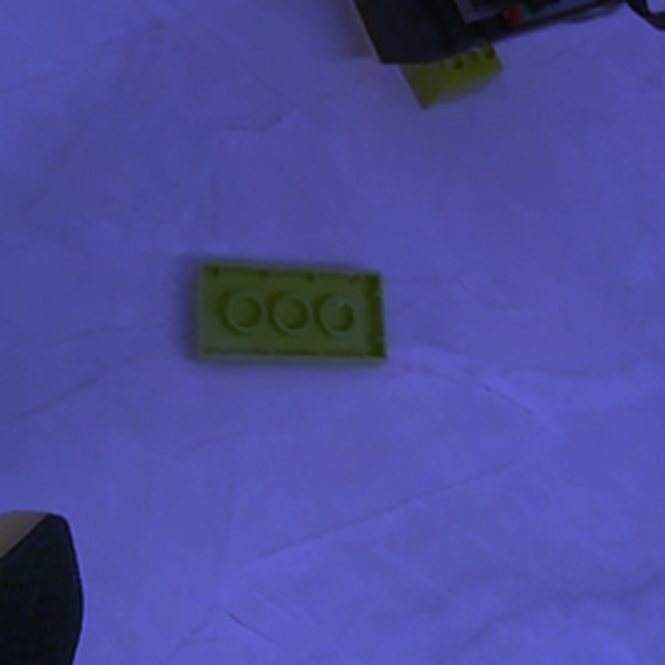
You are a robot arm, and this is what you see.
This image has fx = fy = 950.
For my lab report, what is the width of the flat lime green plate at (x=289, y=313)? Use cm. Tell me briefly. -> 3.1 cm
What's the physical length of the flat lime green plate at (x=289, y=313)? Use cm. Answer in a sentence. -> That's around 6.5 cm.
